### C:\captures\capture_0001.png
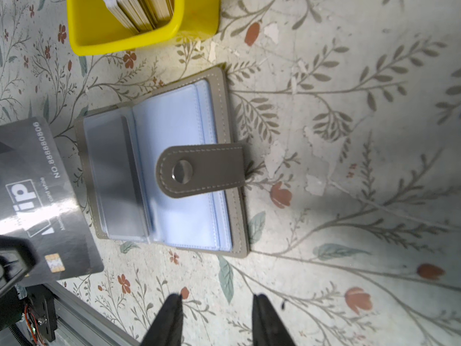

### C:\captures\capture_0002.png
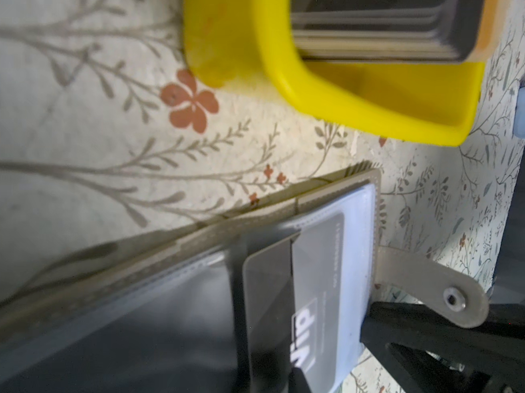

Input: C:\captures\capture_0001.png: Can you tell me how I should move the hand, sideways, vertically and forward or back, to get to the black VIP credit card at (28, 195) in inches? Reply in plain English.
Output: Approximately 3.8 inches to the left, 0.6 inches up and 1.9 inches forward.
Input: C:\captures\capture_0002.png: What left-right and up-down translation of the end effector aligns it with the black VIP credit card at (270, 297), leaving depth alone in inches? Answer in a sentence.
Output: I'd say 0.0 inches to the right and 1.2 inches up.
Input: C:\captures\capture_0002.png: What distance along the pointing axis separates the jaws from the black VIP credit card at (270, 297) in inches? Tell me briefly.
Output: Estimated 0.3 inches.
